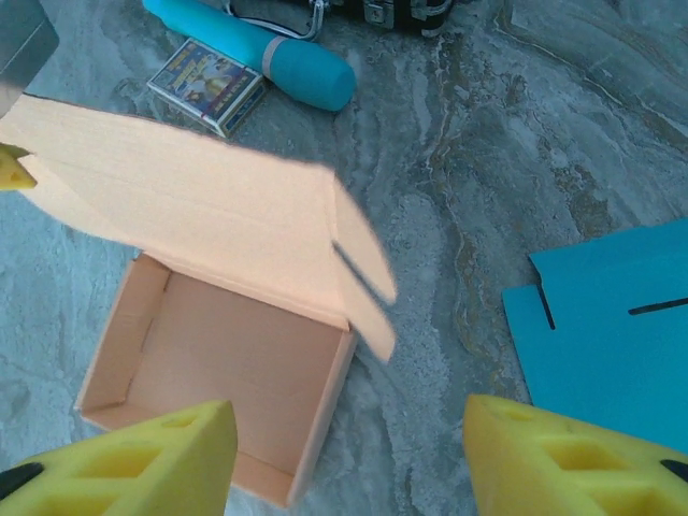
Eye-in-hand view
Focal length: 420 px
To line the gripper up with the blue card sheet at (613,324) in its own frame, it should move 0.17m right and 0.08m down.
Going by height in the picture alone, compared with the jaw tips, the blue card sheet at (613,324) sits higher.
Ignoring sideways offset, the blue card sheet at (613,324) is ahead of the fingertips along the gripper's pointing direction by 0.15m.
